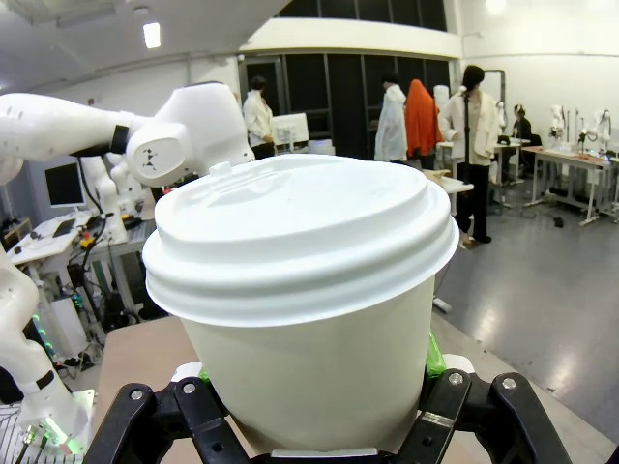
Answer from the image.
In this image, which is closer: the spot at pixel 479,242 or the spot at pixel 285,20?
The spot at pixel 479,242 is nearer.
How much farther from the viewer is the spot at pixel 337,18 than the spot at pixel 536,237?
My estimate is 2.44 meters.
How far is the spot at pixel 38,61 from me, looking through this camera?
It's 3.02 meters away.
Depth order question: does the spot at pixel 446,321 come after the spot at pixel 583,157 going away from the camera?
no
